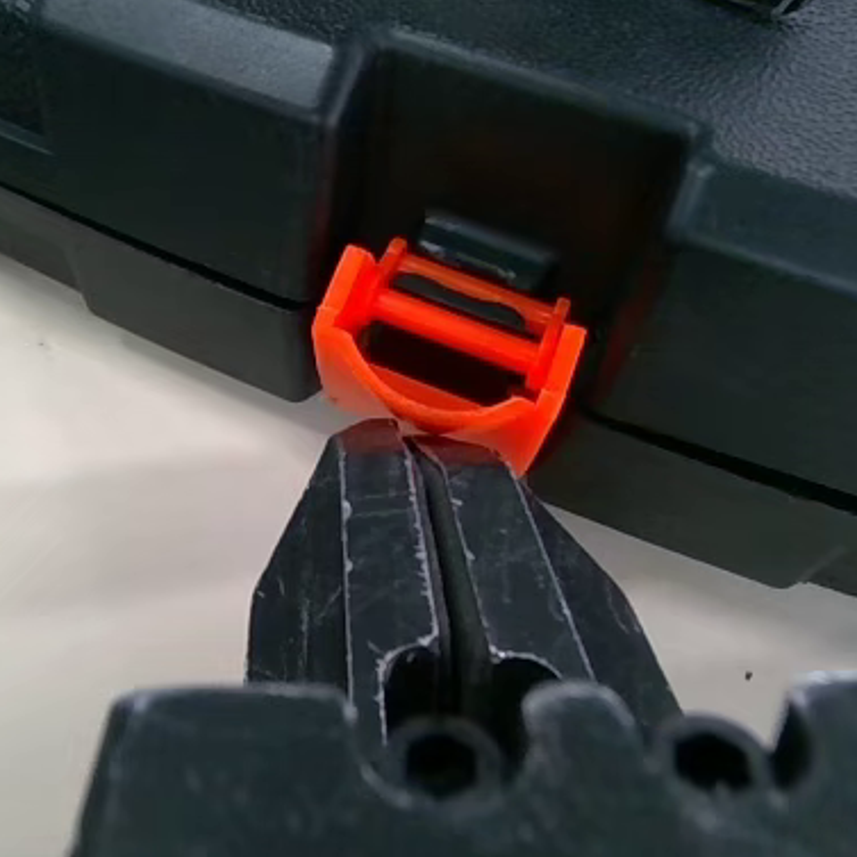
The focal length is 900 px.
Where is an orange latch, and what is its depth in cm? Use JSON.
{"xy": [389, 292], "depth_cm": 10.1}
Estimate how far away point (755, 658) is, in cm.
11.9
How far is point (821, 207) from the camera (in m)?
0.088
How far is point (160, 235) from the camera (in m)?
0.119
